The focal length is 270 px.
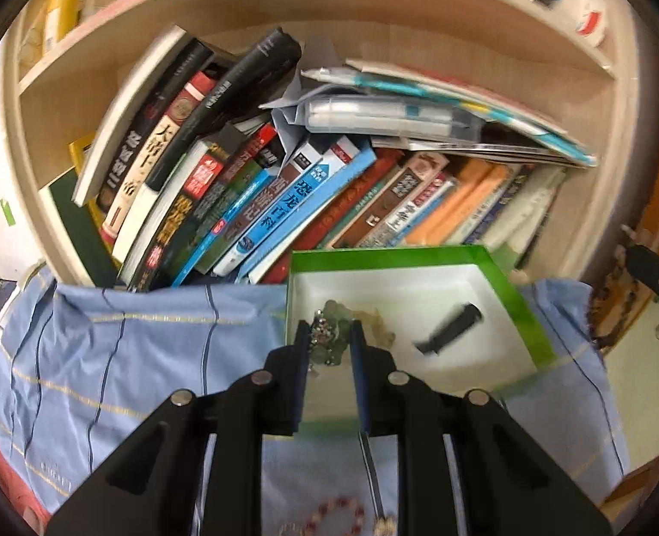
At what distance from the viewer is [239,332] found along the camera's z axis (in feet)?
1.022

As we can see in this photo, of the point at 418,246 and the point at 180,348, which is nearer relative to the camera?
the point at 180,348

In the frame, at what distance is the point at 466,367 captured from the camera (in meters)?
0.271

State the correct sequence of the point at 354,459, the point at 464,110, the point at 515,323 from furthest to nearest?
the point at 515,323, the point at 354,459, the point at 464,110

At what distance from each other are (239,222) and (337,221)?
12.0 cm

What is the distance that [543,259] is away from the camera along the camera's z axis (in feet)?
1.153

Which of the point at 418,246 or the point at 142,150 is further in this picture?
the point at 418,246

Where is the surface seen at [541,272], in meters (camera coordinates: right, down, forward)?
(0.376, 0.011, 0.358)

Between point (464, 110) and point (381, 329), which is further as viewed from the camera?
point (381, 329)

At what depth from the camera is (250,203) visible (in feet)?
0.967

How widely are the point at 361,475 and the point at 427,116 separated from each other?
0.329 meters

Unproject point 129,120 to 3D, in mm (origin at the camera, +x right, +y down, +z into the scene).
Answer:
(-226, -163, 197)

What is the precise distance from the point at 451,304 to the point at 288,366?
331 mm

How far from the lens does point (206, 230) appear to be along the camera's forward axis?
27.7 centimetres

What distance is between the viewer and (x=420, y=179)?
0.273 metres

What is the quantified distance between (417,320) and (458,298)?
0.083 meters

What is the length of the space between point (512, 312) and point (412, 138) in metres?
0.244

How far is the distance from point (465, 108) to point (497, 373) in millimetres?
288

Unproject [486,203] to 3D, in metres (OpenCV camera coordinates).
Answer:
(0.218, -0.088, 0.311)

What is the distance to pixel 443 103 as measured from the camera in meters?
0.170

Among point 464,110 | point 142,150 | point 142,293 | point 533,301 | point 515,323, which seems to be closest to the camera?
point 464,110

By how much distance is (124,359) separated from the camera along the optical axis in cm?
26.6

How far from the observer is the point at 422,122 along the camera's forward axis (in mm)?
195
